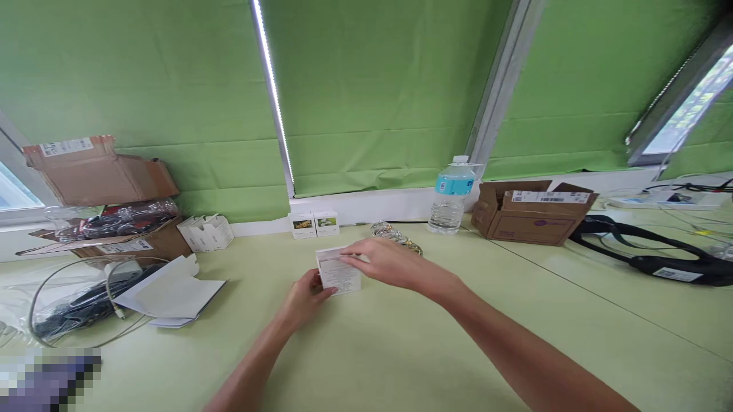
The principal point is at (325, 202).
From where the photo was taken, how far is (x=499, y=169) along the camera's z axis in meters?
0.71

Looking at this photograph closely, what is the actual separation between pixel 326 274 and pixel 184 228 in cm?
49.7

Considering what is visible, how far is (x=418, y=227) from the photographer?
0.64m

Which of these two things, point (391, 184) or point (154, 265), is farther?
point (391, 184)

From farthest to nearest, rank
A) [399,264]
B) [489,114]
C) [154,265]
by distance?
[489,114], [154,265], [399,264]

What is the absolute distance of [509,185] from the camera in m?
0.51

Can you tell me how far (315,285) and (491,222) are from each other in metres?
0.54

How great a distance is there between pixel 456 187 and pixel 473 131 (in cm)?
35.9

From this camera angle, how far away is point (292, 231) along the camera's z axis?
2.031ft

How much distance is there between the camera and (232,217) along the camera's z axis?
2.029ft

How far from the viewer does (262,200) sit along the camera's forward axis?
0.60 meters

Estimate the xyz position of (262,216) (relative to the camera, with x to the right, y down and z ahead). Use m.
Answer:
(-0.218, 0.064, 0.616)

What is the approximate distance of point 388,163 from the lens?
2.298 feet

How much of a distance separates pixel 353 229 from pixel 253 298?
405 millimetres

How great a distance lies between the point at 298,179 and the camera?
0.69 meters

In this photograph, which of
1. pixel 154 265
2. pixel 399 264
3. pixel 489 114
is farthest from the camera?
pixel 489 114

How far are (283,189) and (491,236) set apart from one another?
66.8cm

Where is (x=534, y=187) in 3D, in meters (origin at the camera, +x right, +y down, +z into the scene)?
(0.611, -0.058, 0.525)

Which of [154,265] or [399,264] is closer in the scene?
[399,264]

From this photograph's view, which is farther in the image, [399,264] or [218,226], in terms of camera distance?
[218,226]

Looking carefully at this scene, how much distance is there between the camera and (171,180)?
1.878 feet

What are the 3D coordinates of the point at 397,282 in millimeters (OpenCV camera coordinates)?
(88, 131, 221)

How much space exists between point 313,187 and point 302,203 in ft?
0.35
